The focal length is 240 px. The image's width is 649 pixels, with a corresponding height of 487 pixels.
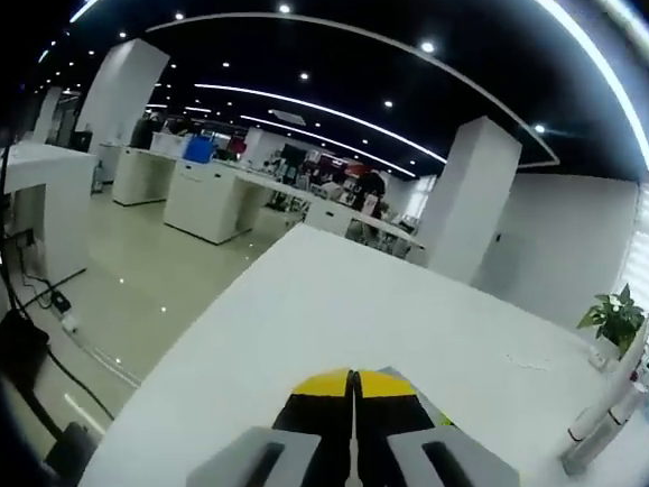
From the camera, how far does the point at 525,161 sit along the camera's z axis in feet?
7.607

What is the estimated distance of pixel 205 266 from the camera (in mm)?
1749

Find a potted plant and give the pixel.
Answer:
(615, 318)

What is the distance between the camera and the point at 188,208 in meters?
2.170

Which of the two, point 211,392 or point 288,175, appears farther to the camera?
point 288,175

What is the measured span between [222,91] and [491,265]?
234.55 inches

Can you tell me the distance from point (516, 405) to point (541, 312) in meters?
2.581

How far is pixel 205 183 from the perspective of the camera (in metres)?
2.124

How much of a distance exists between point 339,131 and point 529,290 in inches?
178.97

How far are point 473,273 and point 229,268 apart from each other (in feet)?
8.478

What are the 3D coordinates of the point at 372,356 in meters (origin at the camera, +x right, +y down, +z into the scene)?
(0.049, 0.119, 0.227)

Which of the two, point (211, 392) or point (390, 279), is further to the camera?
point (390, 279)

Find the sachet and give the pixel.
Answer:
[445, 422]

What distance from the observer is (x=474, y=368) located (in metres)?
0.246

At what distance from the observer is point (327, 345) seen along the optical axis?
225 mm

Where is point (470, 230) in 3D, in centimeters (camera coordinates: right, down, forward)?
(160.4, -16.9, 227.5)

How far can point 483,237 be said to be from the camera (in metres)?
2.271

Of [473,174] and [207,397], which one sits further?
[473,174]

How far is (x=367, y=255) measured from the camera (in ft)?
2.271
